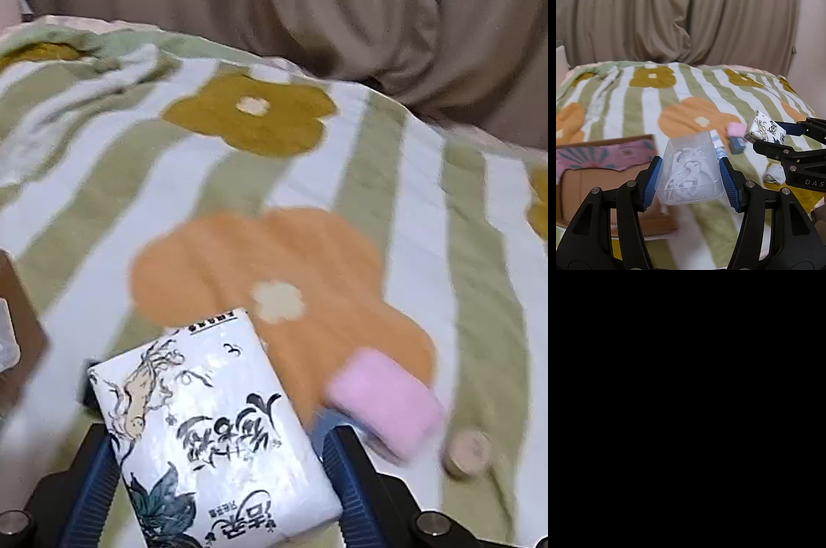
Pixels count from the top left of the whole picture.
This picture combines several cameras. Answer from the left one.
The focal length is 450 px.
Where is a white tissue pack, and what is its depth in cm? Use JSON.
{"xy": [218, 445], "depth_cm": 10.2}
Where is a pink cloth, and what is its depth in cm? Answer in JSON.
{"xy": [387, 405], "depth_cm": 28.4}
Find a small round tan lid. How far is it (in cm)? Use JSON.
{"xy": [470, 452], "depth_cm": 27.2}
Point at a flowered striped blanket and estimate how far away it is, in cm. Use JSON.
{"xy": [474, 231], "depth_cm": 45.8}
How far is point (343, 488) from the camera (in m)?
0.095
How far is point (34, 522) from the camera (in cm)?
7.4
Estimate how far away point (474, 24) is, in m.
0.558
